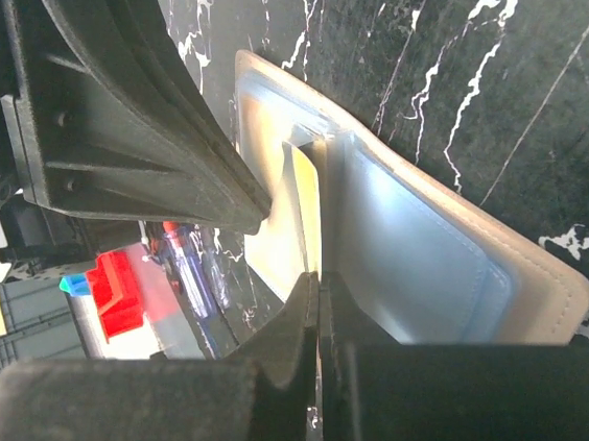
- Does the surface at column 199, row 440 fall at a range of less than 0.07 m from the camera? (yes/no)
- yes
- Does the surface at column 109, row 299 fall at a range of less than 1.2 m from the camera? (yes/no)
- yes
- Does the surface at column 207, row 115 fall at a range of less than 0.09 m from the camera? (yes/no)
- no
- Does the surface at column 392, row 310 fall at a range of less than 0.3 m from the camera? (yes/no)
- yes
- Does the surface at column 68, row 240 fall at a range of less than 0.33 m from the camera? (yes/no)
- no
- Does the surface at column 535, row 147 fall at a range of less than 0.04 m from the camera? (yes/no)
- no
